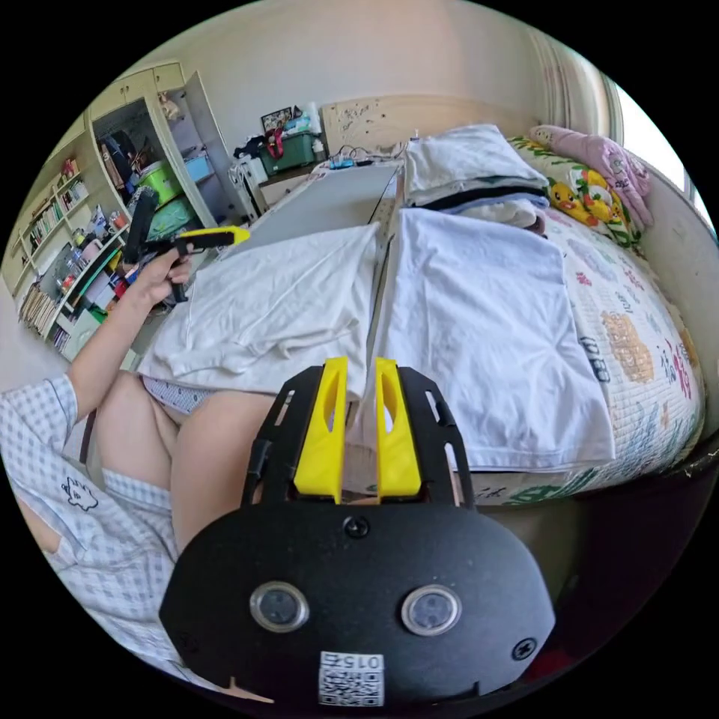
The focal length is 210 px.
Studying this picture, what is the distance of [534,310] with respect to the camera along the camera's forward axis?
281mm

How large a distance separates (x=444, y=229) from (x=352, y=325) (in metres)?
0.24

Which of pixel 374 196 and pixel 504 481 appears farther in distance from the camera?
pixel 374 196

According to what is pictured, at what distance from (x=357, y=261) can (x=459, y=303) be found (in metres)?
0.22

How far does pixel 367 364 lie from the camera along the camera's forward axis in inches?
12.15

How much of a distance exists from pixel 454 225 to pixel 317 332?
0.30 m

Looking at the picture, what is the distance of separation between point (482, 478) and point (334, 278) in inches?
16.06

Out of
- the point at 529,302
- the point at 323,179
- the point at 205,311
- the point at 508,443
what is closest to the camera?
the point at 508,443

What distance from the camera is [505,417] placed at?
0.685 ft

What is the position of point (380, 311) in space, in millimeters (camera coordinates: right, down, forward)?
(30, -100, 355)

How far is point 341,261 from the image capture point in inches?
15.72

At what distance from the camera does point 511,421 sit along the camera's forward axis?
0.679 feet

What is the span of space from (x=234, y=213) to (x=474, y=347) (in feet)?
11.59

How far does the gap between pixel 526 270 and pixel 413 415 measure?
41.1cm

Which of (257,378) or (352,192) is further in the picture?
(352,192)

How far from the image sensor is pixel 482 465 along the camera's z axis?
209 millimetres

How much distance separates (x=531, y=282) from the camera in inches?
11.68

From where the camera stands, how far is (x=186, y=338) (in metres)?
0.38

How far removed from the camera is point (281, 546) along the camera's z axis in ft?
0.13

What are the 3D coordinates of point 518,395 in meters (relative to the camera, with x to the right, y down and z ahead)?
(0.190, 0.031, 0.217)

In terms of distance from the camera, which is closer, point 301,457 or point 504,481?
point 301,457

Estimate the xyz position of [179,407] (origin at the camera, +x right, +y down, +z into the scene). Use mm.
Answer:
(-376, 78, 337)

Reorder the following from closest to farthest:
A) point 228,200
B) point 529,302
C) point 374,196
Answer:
1. point 529,302
2. point 374,196
3. point 228,200
